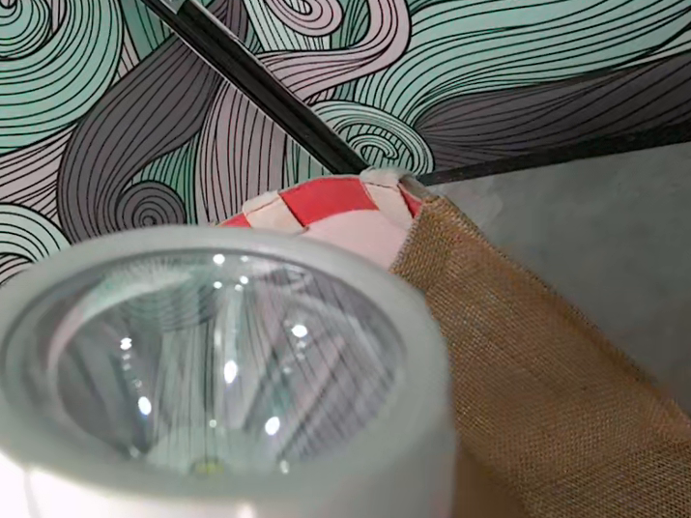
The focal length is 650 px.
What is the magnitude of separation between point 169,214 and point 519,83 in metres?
0.405

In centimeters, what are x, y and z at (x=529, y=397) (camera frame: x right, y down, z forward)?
(8.9, 6.5, 37.6)

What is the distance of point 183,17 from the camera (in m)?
0.745

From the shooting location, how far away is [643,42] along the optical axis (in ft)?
1.842

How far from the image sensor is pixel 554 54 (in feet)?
1.996

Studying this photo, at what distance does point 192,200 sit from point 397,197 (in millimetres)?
483

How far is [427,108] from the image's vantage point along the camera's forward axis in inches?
28.99

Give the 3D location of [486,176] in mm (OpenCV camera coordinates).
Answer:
(137, -83, 725)

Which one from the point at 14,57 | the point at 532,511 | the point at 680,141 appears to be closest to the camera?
the point at 532,511

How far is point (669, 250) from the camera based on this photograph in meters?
0.532

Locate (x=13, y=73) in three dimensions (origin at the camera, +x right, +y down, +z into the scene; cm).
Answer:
(-36.6, -19.1, 64.8)

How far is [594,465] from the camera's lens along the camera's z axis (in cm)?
40.0

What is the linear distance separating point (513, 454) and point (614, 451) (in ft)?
0.198

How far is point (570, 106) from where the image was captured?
64.7cm

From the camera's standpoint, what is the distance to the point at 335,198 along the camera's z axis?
421 mm

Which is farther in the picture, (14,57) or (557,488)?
(14,57)

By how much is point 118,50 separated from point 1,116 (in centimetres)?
15.7

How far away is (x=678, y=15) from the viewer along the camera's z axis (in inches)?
20.98

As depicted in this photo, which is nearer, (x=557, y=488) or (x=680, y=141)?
(x=557, y=488)

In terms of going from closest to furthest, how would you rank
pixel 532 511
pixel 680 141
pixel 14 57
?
pixel 532 511 → pixel 680 141 → pixel 14 57

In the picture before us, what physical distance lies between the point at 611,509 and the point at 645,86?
1.105 feet

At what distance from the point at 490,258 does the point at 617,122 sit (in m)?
0.355

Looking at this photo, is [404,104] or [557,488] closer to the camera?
[557,488]
